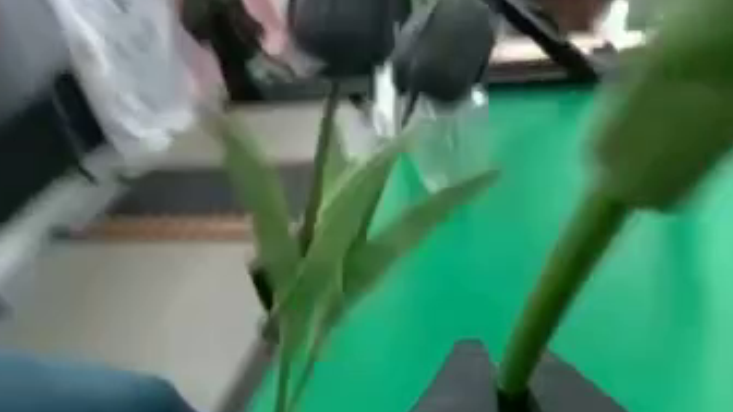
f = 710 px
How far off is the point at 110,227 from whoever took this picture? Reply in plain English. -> The point at 110,227 appears at a camera distance of 106.0 in.
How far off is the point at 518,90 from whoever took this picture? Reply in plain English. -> The point at 518,90 appears at a camera distance of 37.7 in.
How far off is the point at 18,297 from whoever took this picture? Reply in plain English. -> The point at 18,297 appears at a camera distance of 93.4 in.
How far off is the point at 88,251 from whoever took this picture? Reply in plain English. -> The point at 88,251 appears at a camera distance of 101.0 in.
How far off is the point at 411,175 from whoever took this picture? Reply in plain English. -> The point at 411,175 appears at a camera distance of 29.9 in.
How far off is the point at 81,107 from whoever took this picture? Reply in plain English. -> The point at 81,107 appears at a camera distance of 114.0 in.
